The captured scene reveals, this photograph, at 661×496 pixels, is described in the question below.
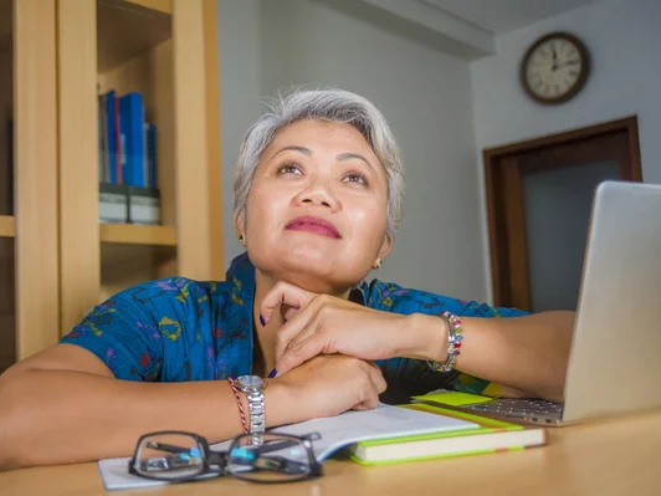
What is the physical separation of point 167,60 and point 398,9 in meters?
1.97

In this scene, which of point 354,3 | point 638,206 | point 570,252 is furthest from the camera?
point 570,252

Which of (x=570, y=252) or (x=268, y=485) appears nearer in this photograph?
(x=268, y=485)

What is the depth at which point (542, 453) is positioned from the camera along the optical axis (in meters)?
0.63

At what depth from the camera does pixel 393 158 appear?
127 centimetres

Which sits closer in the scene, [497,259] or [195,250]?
[195,250]

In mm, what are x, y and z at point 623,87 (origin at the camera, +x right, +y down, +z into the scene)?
(1555, -852, 3463)

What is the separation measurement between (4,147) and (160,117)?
40 centimetres

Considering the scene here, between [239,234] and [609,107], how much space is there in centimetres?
289

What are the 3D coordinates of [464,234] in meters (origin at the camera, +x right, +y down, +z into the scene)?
(0.80, -0.08, 3.89)

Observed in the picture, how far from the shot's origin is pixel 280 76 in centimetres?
287

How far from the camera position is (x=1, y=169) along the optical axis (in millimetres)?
1337

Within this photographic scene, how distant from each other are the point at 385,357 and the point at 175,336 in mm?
391

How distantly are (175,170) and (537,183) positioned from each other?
113 inches

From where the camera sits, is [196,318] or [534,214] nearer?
[196,318]

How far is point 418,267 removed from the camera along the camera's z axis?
3.49 meters

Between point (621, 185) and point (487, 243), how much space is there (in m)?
3.43

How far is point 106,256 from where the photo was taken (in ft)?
4.91

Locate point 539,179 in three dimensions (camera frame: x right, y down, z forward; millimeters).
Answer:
(1270, -415, 3945)

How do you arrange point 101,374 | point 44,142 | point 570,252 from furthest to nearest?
1. point 570,252
2. point 44,142
3. point 101,374

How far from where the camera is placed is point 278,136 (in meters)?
1.22

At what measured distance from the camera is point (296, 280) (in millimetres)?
1137

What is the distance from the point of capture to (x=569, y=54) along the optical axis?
365 centimetres
